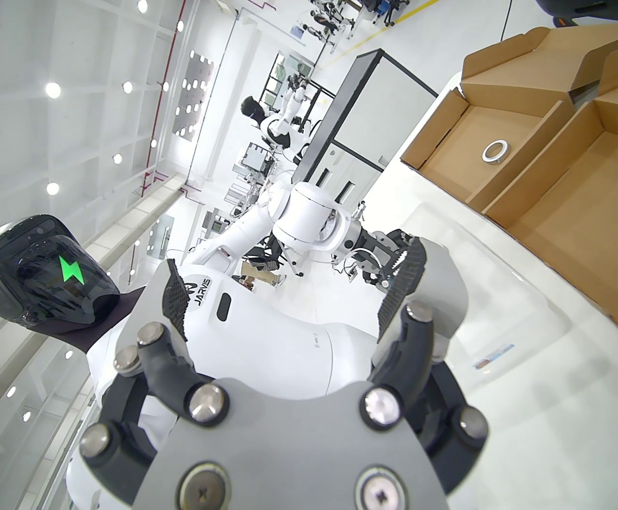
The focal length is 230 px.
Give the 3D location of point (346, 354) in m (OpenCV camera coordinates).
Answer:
(0.114, 0.242, 0.518)

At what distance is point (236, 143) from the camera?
5.047 m

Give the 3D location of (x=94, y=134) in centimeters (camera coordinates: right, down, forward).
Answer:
(-303.4, -170.6, 339.9)

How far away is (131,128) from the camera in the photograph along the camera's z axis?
4062 mm

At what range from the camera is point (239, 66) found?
440.3 cm

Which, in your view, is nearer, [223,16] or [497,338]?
[497,338]

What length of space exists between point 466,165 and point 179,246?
5.946 meters

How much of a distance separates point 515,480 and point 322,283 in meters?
2.494

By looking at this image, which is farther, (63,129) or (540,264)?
(63,129)

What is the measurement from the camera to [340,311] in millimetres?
2133

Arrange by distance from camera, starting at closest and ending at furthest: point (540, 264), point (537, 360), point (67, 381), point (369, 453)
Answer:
point (369, 453)
point (537, 360)
point (540, 264)
point (67, 381)

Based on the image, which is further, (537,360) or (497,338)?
(497,338)

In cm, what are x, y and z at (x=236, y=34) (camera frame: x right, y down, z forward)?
(-108.7, -398.9, 415.3)

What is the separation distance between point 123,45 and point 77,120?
1.305m

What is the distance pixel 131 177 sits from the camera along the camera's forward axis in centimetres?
446.6

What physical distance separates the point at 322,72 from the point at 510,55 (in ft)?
15.220

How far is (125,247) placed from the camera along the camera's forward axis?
4.233 m

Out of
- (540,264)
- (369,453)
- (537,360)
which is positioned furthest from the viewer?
(540,264)

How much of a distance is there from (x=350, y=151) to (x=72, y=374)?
6.060 metres

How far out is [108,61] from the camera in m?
3.076

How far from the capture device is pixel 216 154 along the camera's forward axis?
5.206m

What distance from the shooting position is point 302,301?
305.0cm

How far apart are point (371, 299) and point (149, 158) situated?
527.0 centimetres
